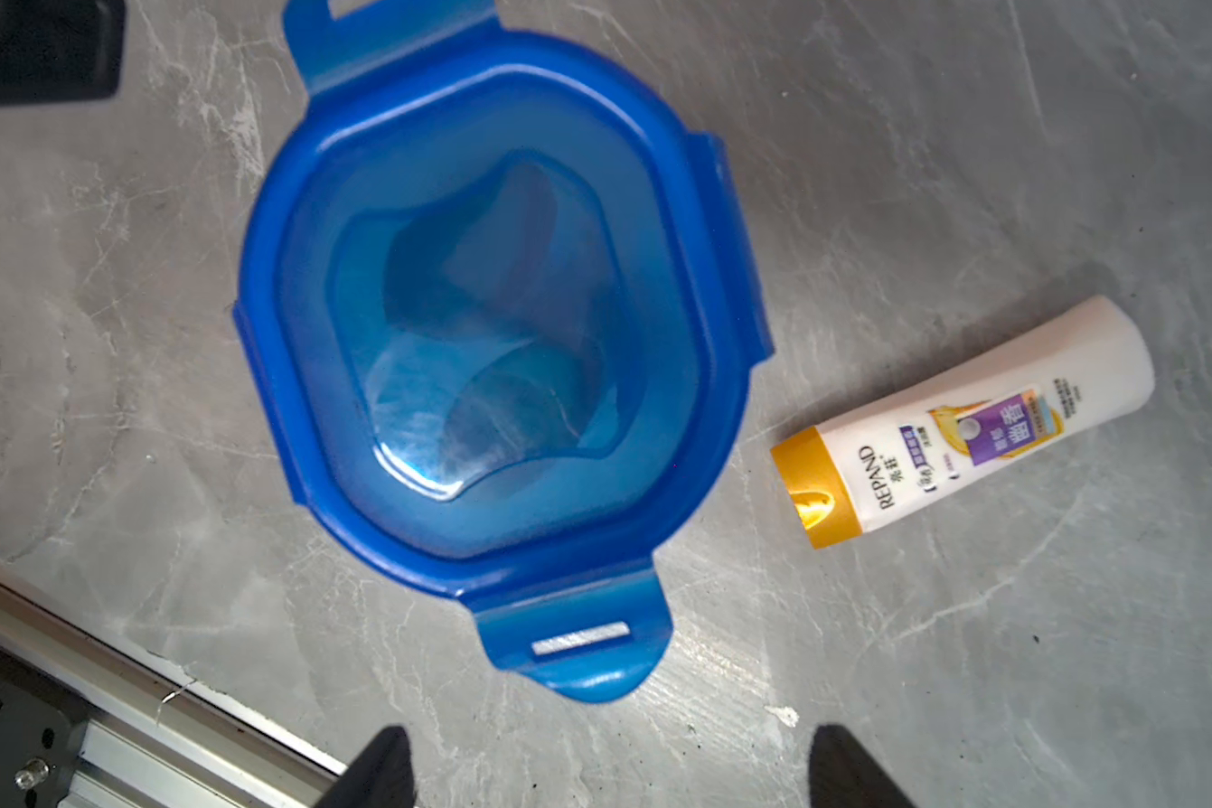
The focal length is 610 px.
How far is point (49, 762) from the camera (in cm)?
29.6
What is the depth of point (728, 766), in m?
0.259
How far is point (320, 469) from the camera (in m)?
0.102
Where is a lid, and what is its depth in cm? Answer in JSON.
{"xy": [427, 416], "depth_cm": 10.2}
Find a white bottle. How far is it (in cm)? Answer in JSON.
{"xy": [904, 450], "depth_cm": 20.9}
